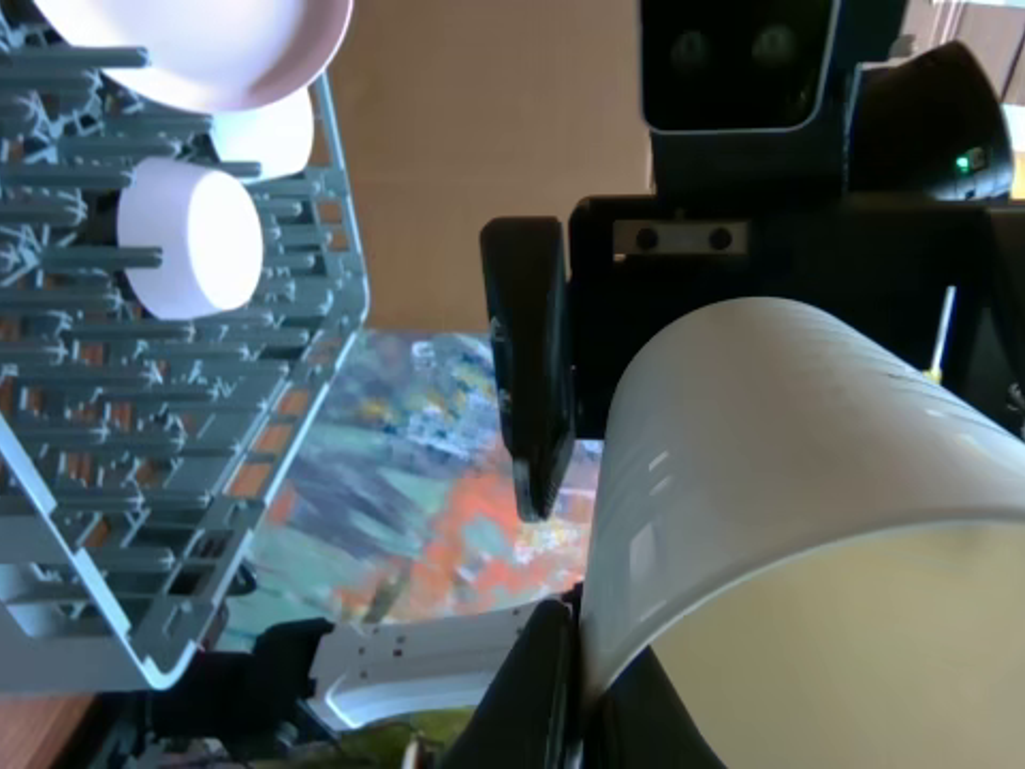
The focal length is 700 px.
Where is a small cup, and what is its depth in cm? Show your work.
Pixel: (184, 214)
Opposite edges: (190, 165), (190, 319)
Span in the image = 319 − 165 = 154 px
Physical span ≈ 10.4 cm
Distance from the camera = focal length × physical span / span in the image = 700 × 10.4 / 154 = 47.3 cm
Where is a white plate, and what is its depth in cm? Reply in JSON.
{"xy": [242, 52], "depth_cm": 45.4}
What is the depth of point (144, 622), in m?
0.432
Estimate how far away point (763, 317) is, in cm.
12.7
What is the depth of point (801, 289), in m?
0.186
